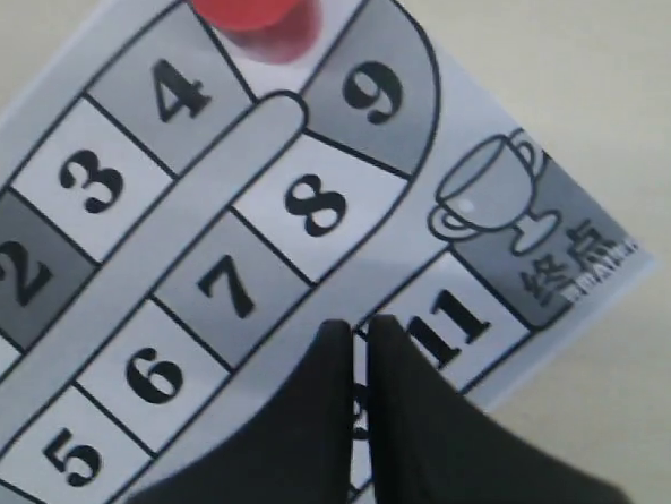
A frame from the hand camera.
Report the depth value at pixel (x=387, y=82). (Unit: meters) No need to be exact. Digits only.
0.20

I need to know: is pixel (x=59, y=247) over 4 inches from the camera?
Yes.

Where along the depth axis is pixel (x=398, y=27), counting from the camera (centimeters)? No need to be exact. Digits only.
19

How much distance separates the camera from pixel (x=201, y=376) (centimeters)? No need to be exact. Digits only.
22

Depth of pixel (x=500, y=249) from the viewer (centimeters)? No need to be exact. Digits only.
20

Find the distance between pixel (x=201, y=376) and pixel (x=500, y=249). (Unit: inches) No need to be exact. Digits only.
5

